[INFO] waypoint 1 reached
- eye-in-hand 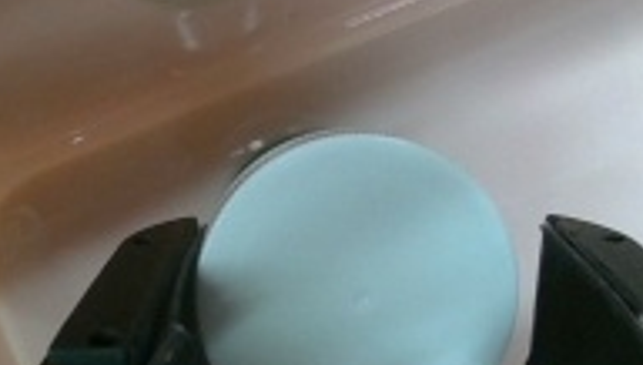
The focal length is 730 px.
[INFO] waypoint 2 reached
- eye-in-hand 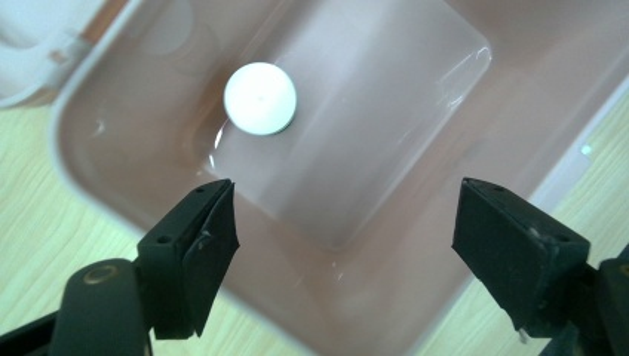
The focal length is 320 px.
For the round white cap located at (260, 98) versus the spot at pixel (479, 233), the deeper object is the round white cap located at (260, 98).
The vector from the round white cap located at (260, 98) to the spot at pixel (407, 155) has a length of 4.8 inches.
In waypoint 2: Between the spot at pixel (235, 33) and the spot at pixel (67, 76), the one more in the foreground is the spot at pixel (67, 76).
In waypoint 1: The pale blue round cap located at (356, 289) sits 3.6 inches from the camera.
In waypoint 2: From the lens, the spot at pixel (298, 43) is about 9.1 inches away.
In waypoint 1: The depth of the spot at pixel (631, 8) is 5.8 inches.
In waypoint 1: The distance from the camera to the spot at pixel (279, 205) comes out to 3.6 inches.
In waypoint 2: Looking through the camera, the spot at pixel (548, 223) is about 2.8 inches away.
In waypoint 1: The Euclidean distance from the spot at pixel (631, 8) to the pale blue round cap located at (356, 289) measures 3.7 inches.
